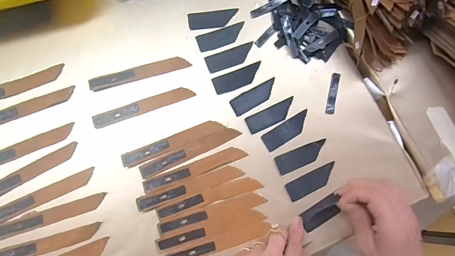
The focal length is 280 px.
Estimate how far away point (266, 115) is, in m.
0.340
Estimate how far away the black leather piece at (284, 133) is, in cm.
33.9
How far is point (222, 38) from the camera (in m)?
0.355
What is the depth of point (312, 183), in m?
0.328
